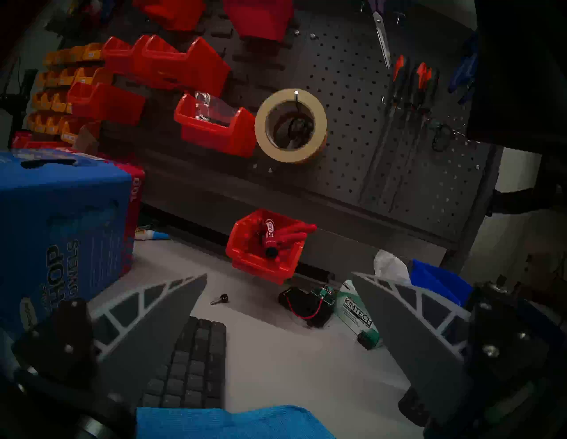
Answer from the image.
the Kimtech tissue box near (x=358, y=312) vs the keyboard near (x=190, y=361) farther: The Kimtech tissue box.
